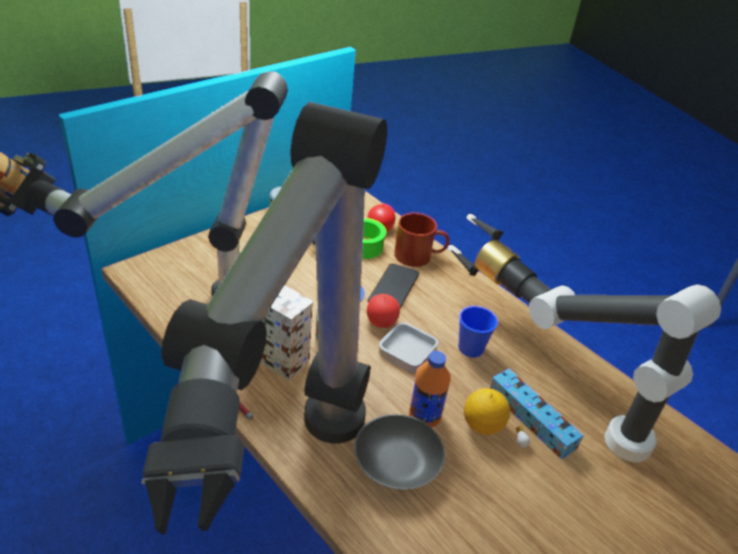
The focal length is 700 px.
- Checking: how far is the tray @ x=407, y=346 from my camera right now? (Unit: cm) Roughly is fine. Spell it out.
- one hundred forty-one centimetres
- Give the depth of the surface at x=107, y=477 relative to the camera. (Unit: cm) Roughly is fine. Spell it out.
- one hundred eighty-four centimetres
- Distance from camera: which is greater, the mug @ x=416, y=245 or the bottle @ x=430, y=389?
- the mug
